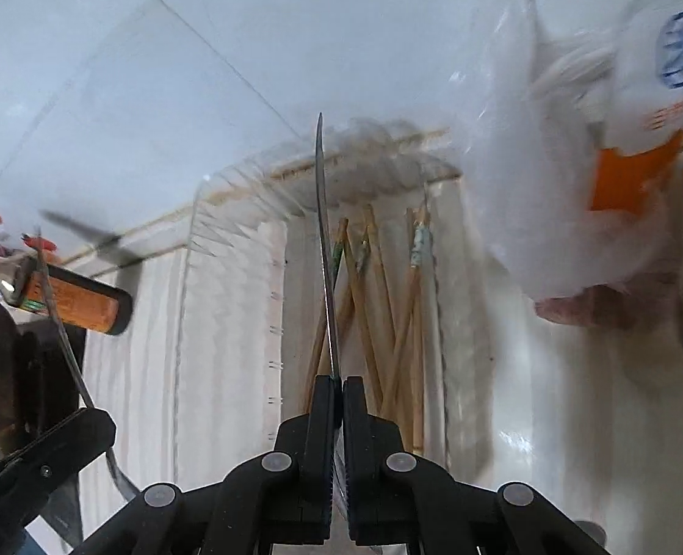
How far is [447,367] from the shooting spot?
0.821 ft

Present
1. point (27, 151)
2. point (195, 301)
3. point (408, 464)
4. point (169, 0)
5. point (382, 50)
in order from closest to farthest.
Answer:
1. point (408, 464)
2. point (169, 0)
3. point (382, 50)
4. point (27, 151)
5. point (195, 301)

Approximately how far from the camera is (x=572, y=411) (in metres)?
0.203

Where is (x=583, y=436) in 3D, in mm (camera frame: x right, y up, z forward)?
(159, -102, 194)

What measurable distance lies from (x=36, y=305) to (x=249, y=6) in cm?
37.0

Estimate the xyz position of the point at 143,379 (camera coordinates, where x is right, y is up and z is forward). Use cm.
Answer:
(-23.0, -11.7, 38.5)

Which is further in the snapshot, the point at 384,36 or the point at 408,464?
the point at 384,36

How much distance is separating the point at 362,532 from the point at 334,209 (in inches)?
11.19

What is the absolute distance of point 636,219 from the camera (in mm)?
168

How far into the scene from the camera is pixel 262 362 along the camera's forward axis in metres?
0.319

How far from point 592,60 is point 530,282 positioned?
4.41 inches

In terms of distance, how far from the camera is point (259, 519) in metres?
0.059

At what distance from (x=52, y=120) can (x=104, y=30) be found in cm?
10.8

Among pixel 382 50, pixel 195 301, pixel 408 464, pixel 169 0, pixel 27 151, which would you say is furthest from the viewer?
pixel 195 301

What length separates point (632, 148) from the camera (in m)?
0.135

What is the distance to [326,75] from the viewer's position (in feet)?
0.675

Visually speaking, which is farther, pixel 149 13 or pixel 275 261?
pixel 275 261

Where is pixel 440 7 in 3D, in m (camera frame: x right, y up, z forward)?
(0.051, 0.139, 0.153)

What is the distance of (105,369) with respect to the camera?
428 mm

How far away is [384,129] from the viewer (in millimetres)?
249

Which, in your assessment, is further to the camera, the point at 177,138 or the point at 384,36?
the point at 177,138

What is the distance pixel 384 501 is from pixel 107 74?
0.266 meters

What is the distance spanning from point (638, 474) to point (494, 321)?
15.6 cm
